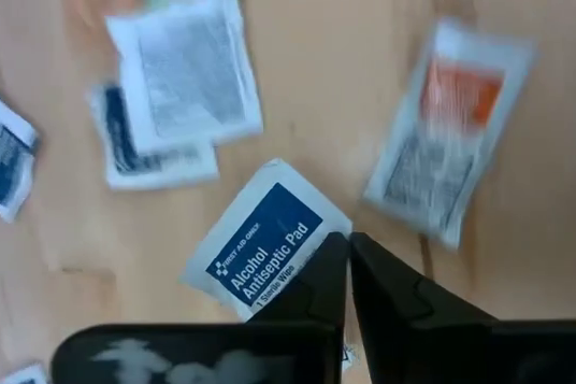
**Question:** Would moving the gripper rightward in the image take it from the blue-printed alcohol pad packet seen at x=6, y=132 toward the orange-printed packet seen at x=468, y=80?
A. no
B. yes
**Answer:** B.

**Question:** A gripper sweeps horizontally across the image from the right edge to the left edge. Which does it pass first, the blue-printed alcohol pad packet seen at x=6, y=132 or the orange-printed packet seen at x=468, y=80?
A. the orange-printed packet
B. the blue-printed alcohol pad packet
**Answer:** A.

**Question:** Suppose a radar at the camera lens pinged once. Would the echo off the orange-printed packet seen at x=468, y=80 arrive after the echo off the blue-printed alcohol pad packet seen at x=6, y=132?
A. yes
B. no
**Answer:** B.

